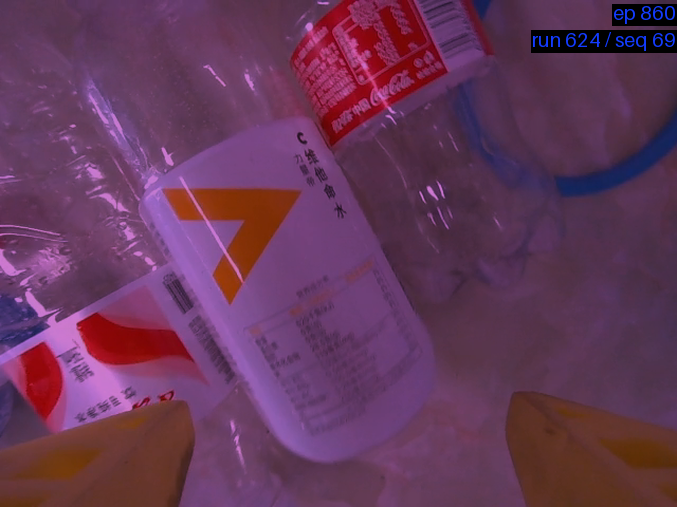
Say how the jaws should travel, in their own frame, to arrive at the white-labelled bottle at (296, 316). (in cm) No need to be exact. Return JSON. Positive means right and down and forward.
{"right_cm": -1, "down_cm": -1, "forward_cm": 3}

